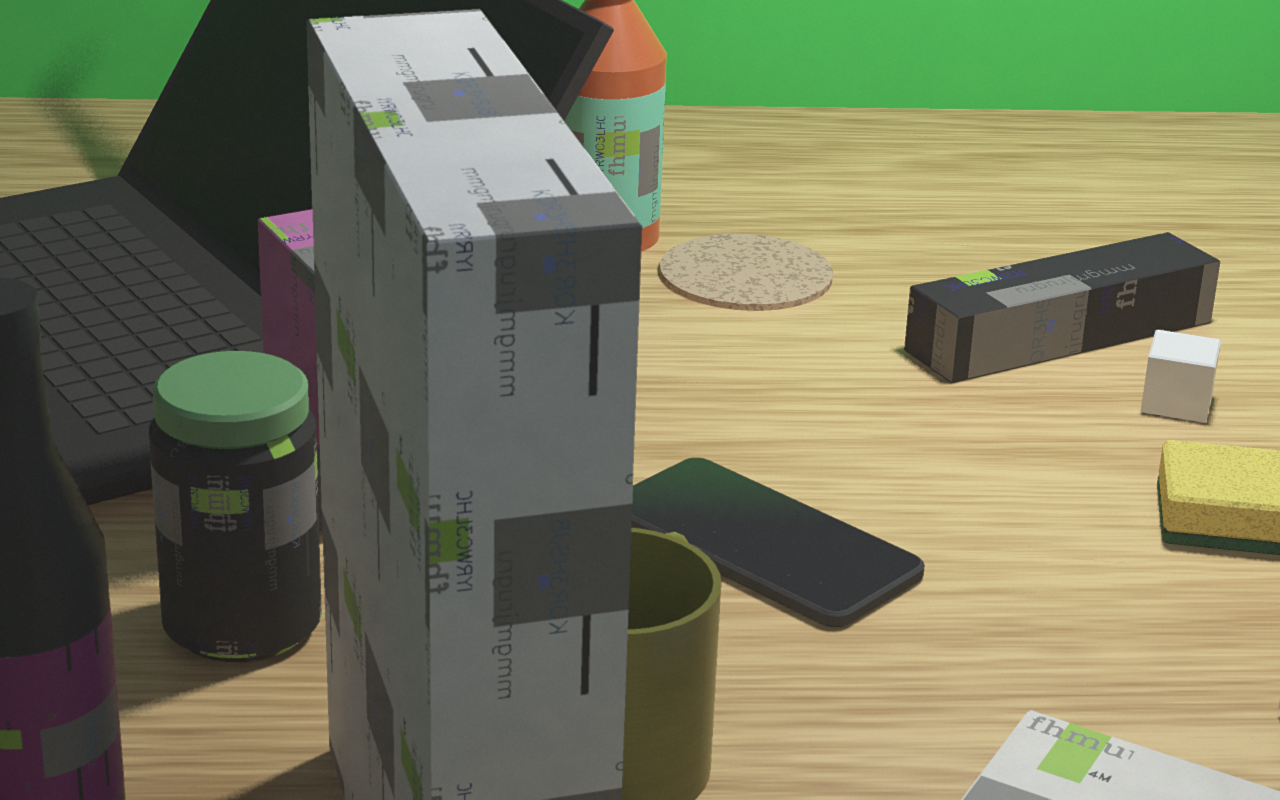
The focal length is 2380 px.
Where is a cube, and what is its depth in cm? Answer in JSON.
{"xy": [1180, 376], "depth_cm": 120.4}
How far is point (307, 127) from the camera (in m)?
1.30
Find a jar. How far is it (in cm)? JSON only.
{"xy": [236, 505], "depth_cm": 94.9}
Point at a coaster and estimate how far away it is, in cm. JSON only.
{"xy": [746, 272], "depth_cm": 135.1}
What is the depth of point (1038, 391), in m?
1.24
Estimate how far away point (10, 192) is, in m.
1.43
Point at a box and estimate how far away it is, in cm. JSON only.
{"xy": [1059, 306], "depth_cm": 125.6}
